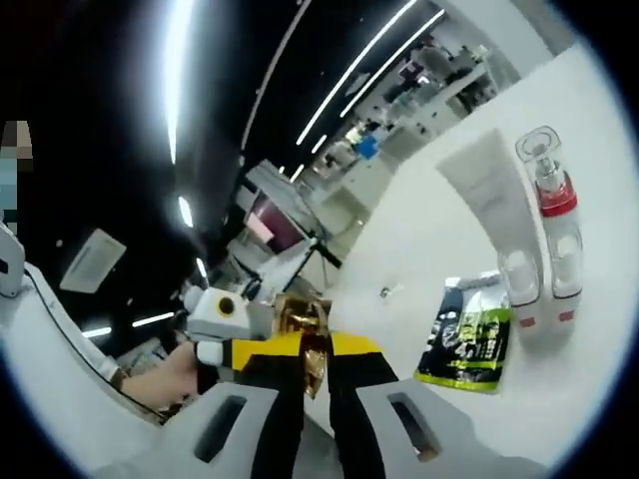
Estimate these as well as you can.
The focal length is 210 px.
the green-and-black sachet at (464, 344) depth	0.6 ft
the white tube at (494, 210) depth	0.4 ft
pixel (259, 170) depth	14.9 ft
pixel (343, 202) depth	11.2 ft
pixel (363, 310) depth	1.4 ft
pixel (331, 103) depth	14.2 ft
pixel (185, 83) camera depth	5.0 ft
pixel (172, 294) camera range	14.2 ft
